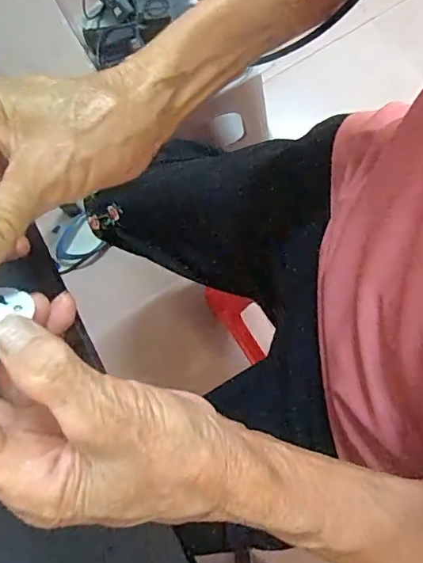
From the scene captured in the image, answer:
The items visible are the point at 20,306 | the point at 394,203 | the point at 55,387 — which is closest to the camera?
the point at 55,387

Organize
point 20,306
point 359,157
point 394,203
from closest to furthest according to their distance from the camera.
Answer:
point 20,306
point 394,203
point 359,157

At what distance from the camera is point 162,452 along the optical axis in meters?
0.192

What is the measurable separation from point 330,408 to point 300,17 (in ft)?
0.950

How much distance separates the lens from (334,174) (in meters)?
0.446

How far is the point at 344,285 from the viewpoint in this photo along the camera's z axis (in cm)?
39.2

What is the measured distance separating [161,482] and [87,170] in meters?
0.125

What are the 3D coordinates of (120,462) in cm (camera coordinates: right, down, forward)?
(-3.3, 6.6, 19.1)

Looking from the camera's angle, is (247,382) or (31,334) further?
(247,382)

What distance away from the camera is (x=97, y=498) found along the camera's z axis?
7.59 inches

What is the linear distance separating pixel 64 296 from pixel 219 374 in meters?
0.762

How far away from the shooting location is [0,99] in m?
0.198

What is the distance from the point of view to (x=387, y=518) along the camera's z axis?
247 millimetres

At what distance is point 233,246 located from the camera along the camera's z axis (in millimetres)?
548

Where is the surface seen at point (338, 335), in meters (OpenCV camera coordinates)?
(0.101, 0.042, 0.398)

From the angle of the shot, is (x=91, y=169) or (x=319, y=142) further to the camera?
(x=319, y=142)

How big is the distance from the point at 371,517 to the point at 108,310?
797 millimetres

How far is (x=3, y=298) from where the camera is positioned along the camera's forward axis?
21.6 cm

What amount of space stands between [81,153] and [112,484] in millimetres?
127

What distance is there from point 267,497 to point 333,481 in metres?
0.047

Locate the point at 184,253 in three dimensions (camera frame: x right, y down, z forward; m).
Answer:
(-0.029, -0.032, 0.548)

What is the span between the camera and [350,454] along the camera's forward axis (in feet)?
1.240

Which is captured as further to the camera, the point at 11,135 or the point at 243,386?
the point at 243,386
